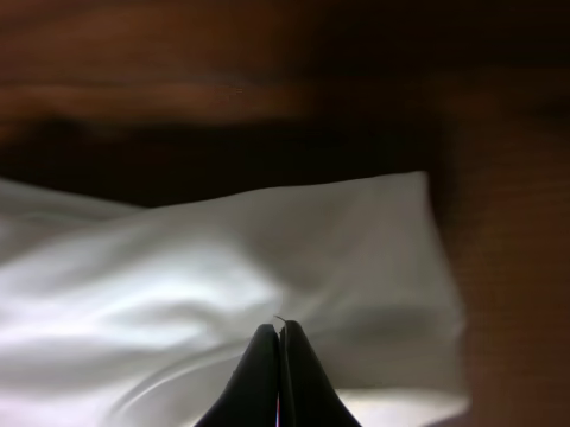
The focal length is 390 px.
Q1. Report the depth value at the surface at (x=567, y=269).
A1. 13 cm or so.

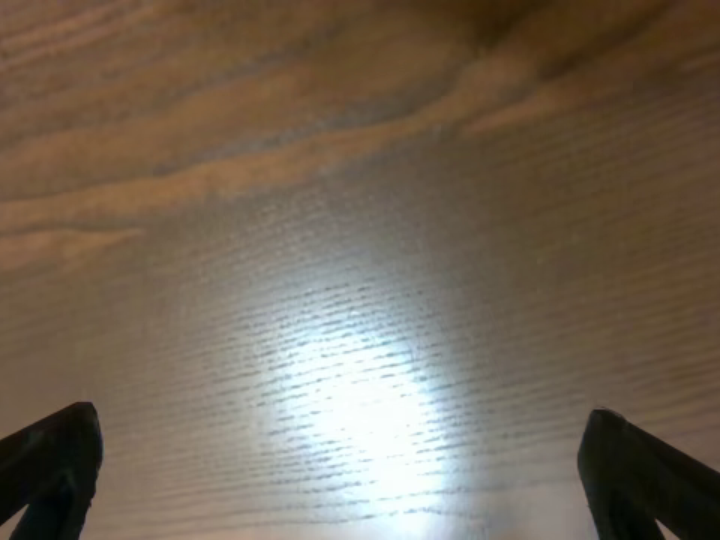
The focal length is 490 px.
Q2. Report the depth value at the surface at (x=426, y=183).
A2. 19 cm or so.

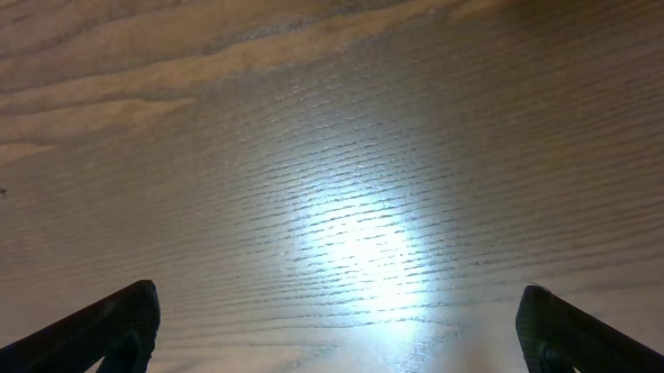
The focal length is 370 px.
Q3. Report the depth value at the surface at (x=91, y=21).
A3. 19 cm or so.

